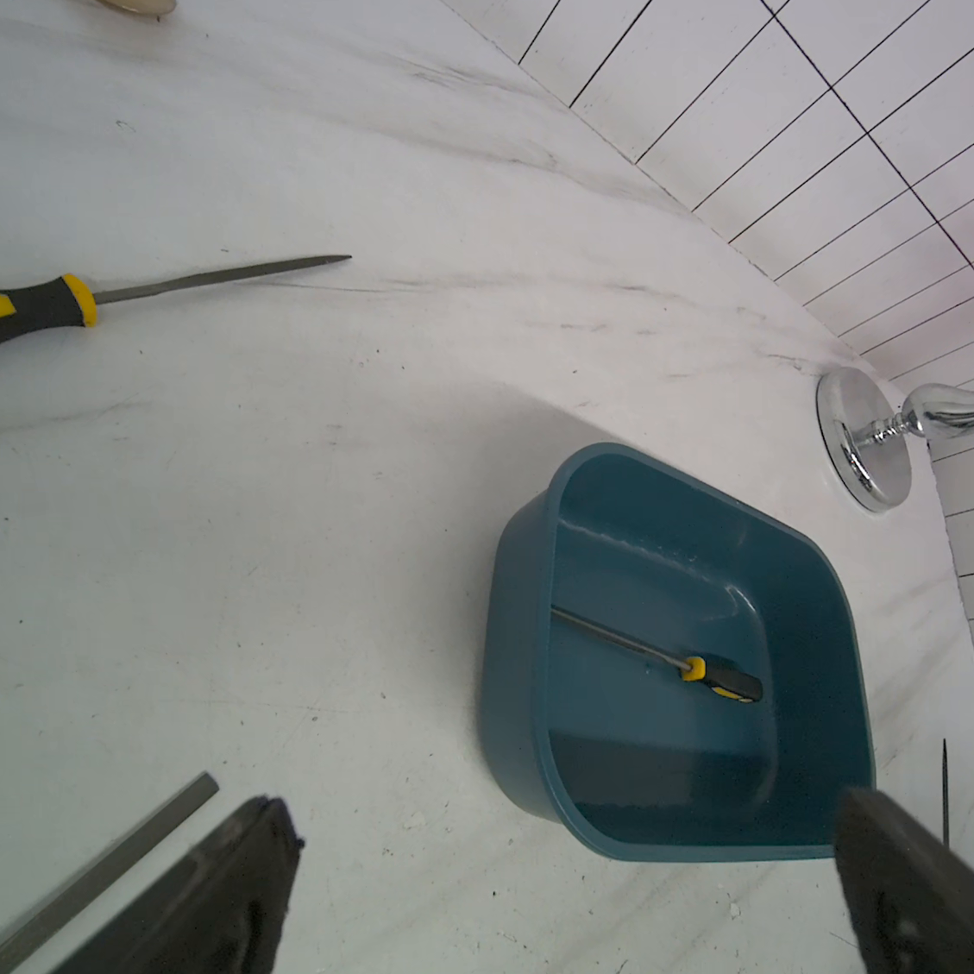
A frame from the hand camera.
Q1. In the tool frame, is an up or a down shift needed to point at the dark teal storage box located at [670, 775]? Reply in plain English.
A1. For pointing at the dark teal storage box located at [670, 775], the required vertical shift in the gripper's frame is down.

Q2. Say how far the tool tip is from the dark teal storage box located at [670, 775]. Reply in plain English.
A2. Distance from the claw tips to the dark teal storage box is estimated at 261 millimeters.

